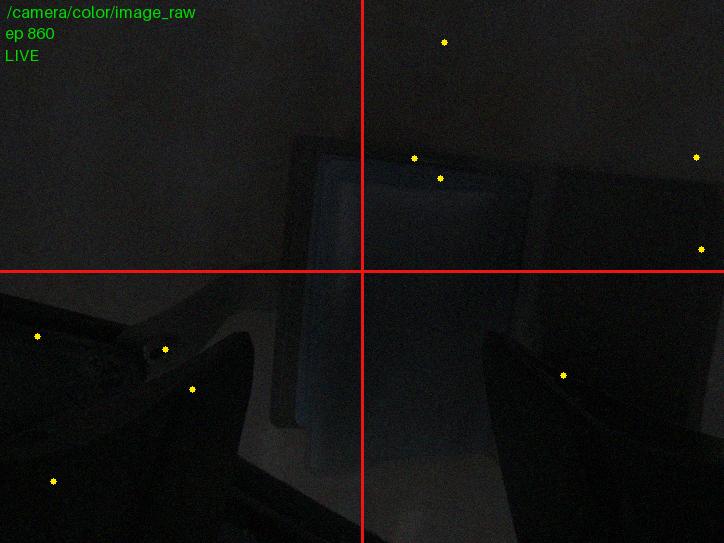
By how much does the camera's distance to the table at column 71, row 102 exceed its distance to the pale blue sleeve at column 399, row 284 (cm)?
8.9
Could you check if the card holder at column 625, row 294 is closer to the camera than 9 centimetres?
No
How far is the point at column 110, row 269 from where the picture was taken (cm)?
24.3
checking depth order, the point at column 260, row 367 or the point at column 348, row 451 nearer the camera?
point at column 348, row 451
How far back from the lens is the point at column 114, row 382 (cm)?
14.2
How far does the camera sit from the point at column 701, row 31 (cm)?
13.3
